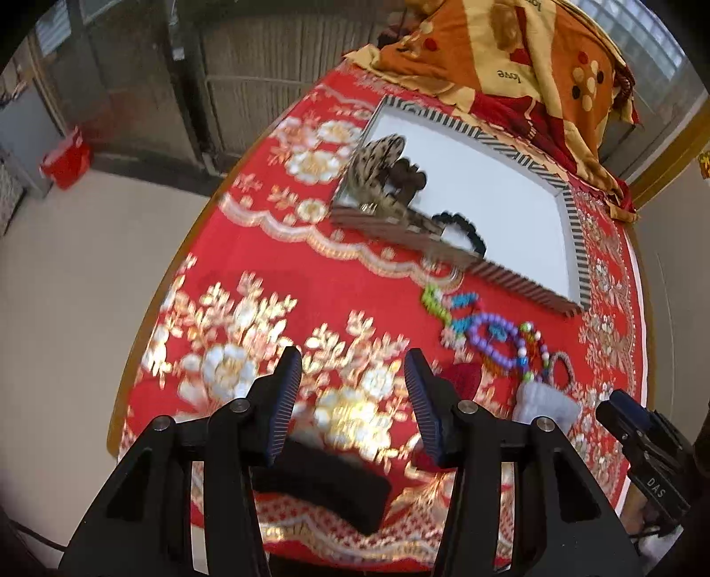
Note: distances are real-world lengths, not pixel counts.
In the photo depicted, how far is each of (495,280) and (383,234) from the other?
12.9cm

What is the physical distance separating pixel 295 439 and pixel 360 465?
5.8cm

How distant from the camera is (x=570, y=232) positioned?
30.6cm

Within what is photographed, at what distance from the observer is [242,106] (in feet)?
2.744

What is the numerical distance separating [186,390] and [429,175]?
1.149 ft

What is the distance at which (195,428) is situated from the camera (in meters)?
0.069

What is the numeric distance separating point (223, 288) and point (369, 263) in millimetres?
137

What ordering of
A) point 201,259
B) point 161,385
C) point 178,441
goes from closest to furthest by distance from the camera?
point 178,441
point 161,385
point 201,259

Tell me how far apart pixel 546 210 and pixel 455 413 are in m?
0.407

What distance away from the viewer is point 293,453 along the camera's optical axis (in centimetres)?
16.6

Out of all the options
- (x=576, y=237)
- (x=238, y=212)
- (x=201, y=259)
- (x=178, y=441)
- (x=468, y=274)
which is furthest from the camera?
(x=576, y=237)

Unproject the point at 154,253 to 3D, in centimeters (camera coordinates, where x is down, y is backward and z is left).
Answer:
(-17.8, -105.9, 94.5)

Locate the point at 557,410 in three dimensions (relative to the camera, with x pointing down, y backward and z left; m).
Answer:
(0.116, -0.190, -0.200)

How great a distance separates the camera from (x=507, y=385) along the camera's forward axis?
0.768 ft

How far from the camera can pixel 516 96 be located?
15.23 inches

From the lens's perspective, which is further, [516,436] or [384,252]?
[384,252]

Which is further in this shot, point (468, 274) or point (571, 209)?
point (571, 209)

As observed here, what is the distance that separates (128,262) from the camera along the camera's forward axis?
1020 millimetres

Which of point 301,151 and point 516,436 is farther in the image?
point 301,151

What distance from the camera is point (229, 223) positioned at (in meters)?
0.243

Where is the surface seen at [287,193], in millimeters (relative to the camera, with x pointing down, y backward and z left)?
(-103, -272, 68)

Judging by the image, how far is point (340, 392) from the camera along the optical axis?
214 mm

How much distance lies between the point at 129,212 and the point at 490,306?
65.77 inches
